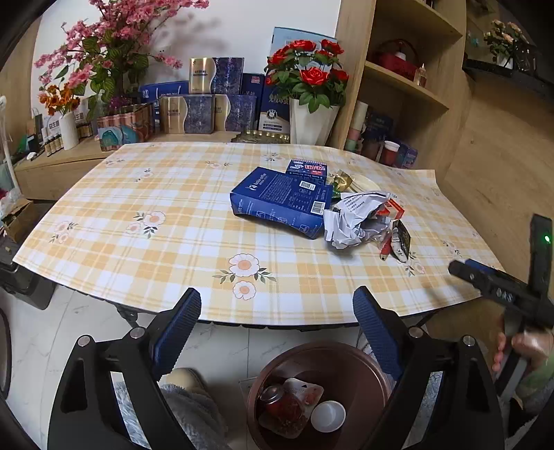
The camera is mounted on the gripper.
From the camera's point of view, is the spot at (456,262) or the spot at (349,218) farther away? spot at (349,218)
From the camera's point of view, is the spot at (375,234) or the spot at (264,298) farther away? spot at (375,234)
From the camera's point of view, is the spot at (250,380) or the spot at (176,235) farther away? spot at (250,380)
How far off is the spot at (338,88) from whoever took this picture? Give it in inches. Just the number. 21.2
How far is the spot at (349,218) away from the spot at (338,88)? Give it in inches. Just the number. 19.8
